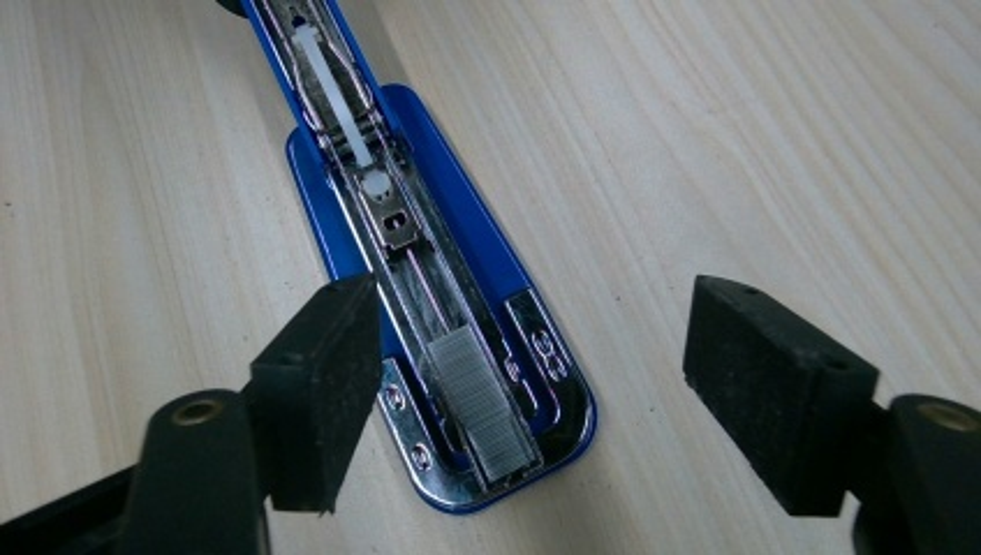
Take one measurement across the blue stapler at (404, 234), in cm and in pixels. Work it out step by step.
Actual size ≈ 5.2 cm
Edges: (327, 269), (479, 202)
Size in the image = √((479 - 327)² + (269 - 202)²) = 166 px
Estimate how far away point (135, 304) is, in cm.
16.6
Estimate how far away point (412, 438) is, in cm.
13.8
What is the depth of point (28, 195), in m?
0.177
